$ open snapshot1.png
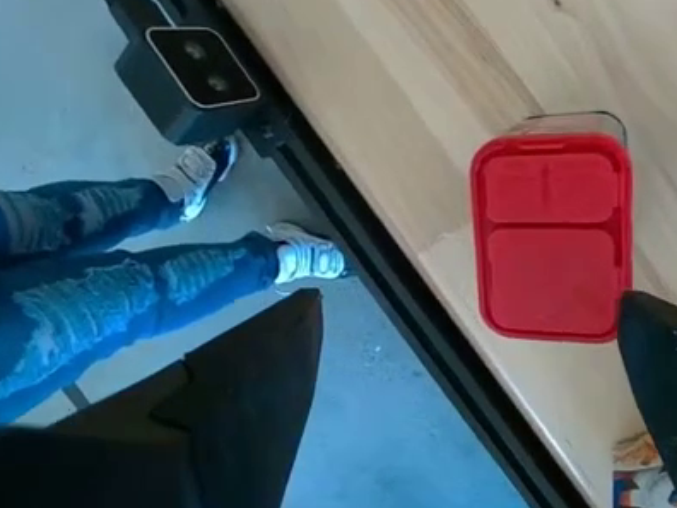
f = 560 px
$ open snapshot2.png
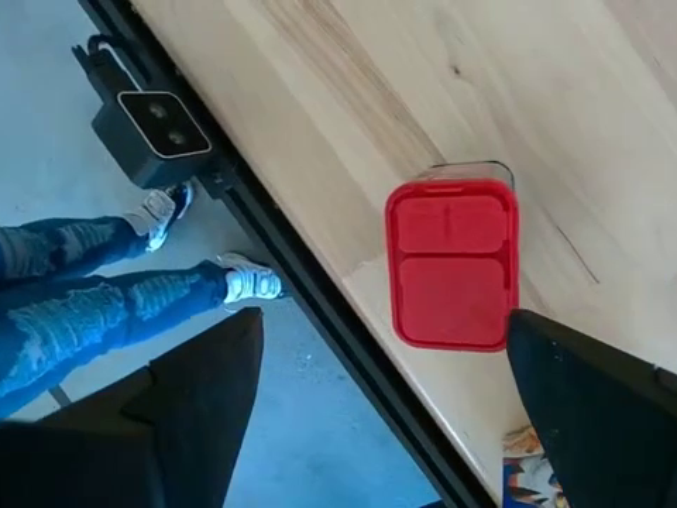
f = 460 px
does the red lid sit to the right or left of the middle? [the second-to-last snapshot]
right
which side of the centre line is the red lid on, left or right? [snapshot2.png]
right
